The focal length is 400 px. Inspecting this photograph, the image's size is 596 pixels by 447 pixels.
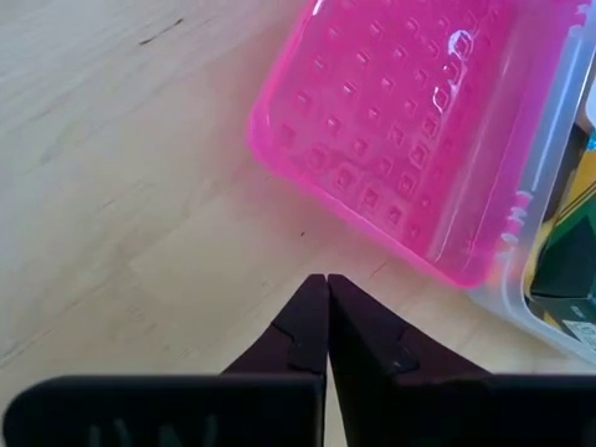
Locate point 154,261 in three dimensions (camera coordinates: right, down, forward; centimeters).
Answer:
(-5.6, 1.5, 15.5)

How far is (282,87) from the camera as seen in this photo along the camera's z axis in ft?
0.570

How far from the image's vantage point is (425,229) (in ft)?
0.672

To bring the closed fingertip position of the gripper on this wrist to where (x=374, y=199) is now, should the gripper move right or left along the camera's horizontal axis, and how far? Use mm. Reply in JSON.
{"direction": "right", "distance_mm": 30}

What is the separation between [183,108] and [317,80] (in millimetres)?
61

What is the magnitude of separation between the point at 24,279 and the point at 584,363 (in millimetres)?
311

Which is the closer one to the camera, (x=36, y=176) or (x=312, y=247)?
(x=36, y=176)

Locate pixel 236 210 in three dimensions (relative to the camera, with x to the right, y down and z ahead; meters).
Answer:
(-0.026, -0.005, 0.170)

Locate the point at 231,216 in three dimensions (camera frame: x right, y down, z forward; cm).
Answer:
(-2.8, -0.3, 16.8)

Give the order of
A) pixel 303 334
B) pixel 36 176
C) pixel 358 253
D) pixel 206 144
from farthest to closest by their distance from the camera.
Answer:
pixel 358 253
pixel 206 144
pixel 36 176
pixel 303 334

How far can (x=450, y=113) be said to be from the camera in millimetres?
213

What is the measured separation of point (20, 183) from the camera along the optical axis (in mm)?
137

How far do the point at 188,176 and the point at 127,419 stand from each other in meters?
0.135

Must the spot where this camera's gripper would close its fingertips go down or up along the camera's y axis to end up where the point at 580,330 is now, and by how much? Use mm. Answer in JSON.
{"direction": "down", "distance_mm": 35}

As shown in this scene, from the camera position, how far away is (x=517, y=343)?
0.771ft

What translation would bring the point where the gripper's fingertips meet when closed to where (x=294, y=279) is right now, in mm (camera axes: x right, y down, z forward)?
(-8, 5, 70)

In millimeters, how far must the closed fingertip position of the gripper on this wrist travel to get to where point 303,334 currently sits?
39

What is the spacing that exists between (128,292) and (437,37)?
19.7cm

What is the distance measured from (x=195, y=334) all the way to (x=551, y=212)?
0.194m

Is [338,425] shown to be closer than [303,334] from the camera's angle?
No

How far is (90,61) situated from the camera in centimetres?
14.8

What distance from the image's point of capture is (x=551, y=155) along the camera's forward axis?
202 millimetres

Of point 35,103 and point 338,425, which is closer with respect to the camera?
point 35,103

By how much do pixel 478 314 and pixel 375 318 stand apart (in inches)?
6.72

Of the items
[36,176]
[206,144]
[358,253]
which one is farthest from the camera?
[358,253]

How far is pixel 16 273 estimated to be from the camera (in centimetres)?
13.6

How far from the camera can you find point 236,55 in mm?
172
